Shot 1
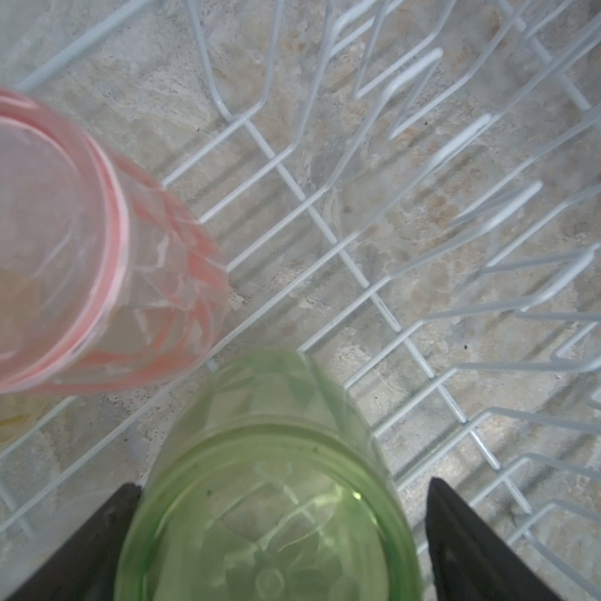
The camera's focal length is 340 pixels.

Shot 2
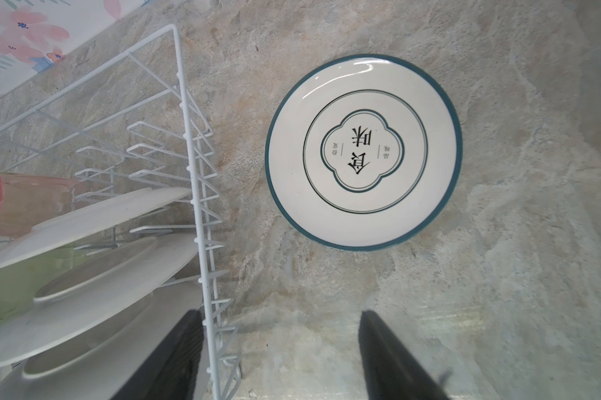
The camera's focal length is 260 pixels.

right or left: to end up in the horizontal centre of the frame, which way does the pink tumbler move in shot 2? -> right
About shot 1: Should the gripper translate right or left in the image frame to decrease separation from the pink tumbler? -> left
